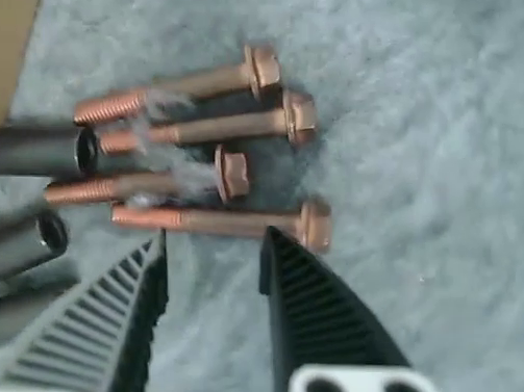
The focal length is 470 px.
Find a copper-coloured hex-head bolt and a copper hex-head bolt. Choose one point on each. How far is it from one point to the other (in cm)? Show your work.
Copper-coloured hex-head bolt: at (309, 227), depth: about 14.7 cm
Copper hex-head bolt: at (293, 121), depth: about 14.6 cm
Difference across the image: about 3.3 cm
Depth difference = 14.7 - 14.6 = 0.1 cm
Distance = sqrt(difference across the image^2 + depth difference^2) = sqrt(3.3^2 + 0.1^2) = 3.3 cm
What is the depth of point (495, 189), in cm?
14.9
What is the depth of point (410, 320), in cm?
15.6
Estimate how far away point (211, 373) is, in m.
0.163
